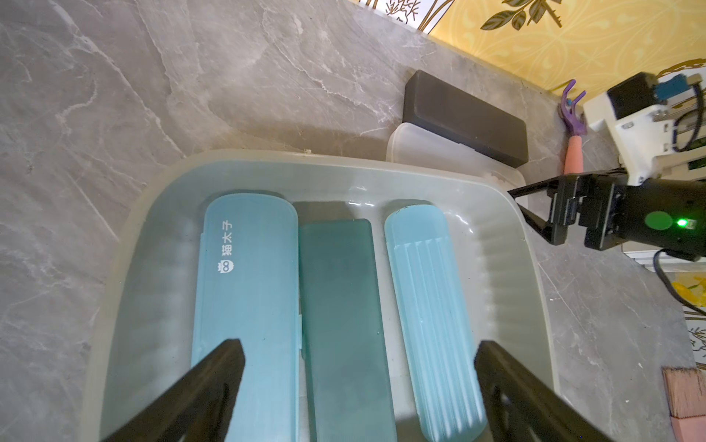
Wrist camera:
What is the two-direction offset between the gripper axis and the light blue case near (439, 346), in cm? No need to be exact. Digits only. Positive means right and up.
(9, -13)
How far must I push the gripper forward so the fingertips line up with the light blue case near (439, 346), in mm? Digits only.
102
